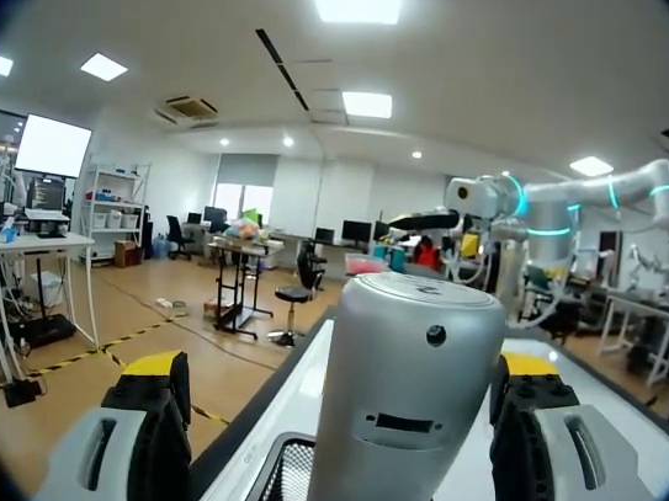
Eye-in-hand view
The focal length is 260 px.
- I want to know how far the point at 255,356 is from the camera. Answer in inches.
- 69.4 in
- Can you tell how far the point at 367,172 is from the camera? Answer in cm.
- 468.6 cm
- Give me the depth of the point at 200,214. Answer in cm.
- 511.4 cm
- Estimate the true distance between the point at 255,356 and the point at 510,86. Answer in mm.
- 3316 mm
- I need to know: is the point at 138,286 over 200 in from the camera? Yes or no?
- no
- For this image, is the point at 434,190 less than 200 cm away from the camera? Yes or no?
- no
